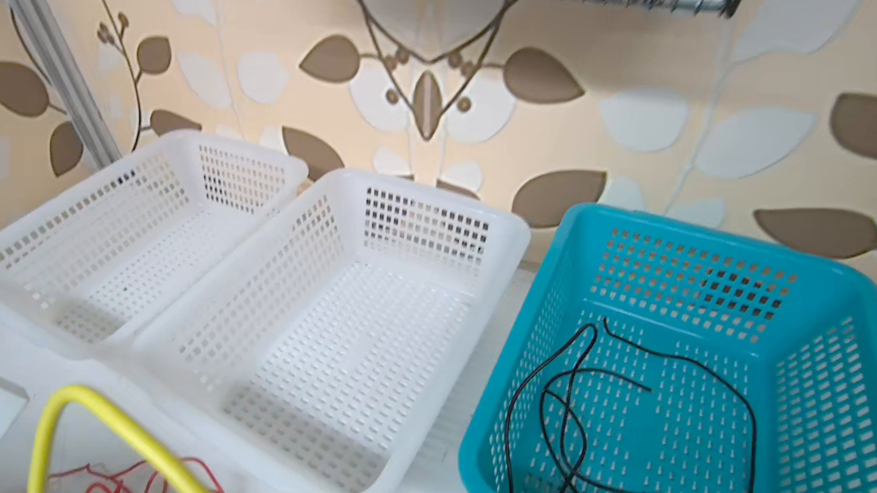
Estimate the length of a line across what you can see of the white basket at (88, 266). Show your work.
Actual span ≈ 35.1 cm
Opposite edges: (5, 320), (273, 151)
Apparent span = √((273 − 5)² + (320 − 151)²) = 317 px
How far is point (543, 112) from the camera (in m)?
0.480
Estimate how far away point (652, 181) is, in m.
0.483
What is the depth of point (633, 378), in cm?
45.2
